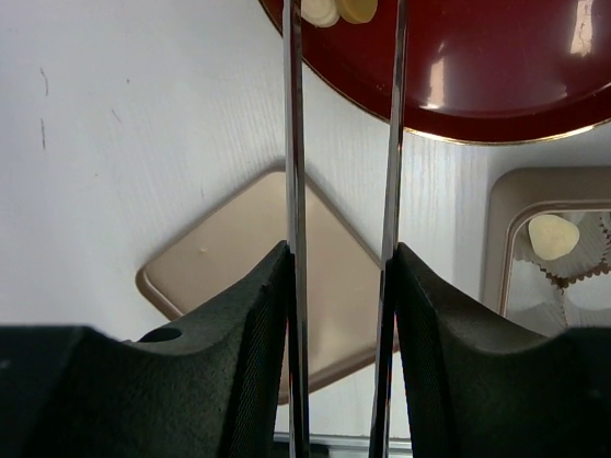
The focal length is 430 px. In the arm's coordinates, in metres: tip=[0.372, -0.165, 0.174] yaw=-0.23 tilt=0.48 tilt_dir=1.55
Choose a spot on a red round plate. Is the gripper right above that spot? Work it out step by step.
Red round plate: pixel (543, 35)
Going straight down, the gripper lands at: (368, 135)
Offset right in the image ≈ 0.102 m
Offset up in the image ≈ 0.066 m
Image right, in the arm's axes = (cos(yaw), sin(yaw)) = (cos(-0.23), sin(-0.23)) = (0.974, -0.228)
Image up, in the arm's axes = (-sin(yaw), cos(yaw)) = (0.228, 0.974)
Move = offset right × image right + offset up × image up = 0.102 × (0.974, -0.228) + 0.066 × (0.228, 0.974) = (0.114, 0.041) m
Goal = tip + move = (0.372, -0.165) + (0.114, 0.041) = (0.486, -0.124) m
Length of the move = √(0.114² + 0.041²) = 0.121 m
Lined up (within 0.02 m)? 0.121 ≥ 0.02, so no
